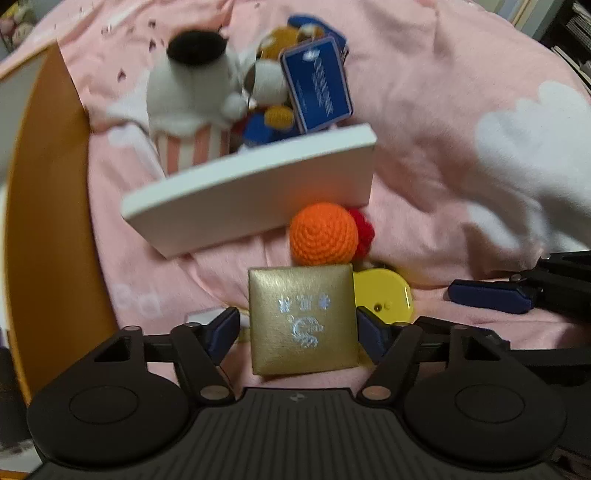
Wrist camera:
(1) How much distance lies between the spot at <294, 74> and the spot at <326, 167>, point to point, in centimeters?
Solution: about 5.7 cm
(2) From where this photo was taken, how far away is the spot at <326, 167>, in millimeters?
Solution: about 144 mm
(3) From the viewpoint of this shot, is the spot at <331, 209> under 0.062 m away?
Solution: no
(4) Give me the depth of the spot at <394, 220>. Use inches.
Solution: about 6.9 in
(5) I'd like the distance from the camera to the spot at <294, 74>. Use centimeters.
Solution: about 13.2 cm
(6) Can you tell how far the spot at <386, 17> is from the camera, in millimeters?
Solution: about 150 mm
